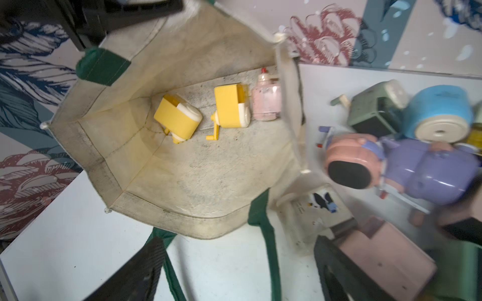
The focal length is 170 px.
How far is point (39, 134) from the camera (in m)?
0.396
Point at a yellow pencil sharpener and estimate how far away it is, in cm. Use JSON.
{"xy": [231, 115], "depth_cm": 34.6}
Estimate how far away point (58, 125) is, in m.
0.185
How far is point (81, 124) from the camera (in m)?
0.210
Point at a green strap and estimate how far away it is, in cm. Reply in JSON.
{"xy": [174, 290], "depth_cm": 23.1}
